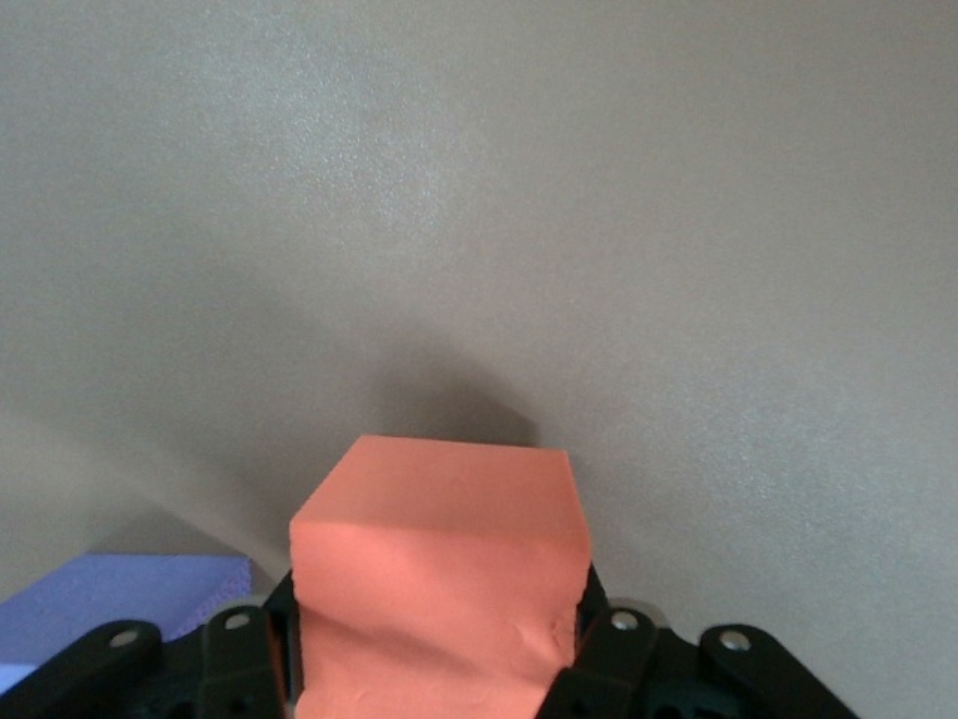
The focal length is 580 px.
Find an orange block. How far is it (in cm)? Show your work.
Position in the image: (440, 553)
Opposite edges: (294, 577), (586, 577)
Apparent size = 586 − 294 = 292 px
True size ≈ 6.0 cm
Distance = focal length × true size ÷ apparent size = 580 × 6.0 ÷ 292 = 11.9 cm
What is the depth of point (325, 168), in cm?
17.8
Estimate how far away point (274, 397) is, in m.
0.189
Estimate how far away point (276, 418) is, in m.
0.190
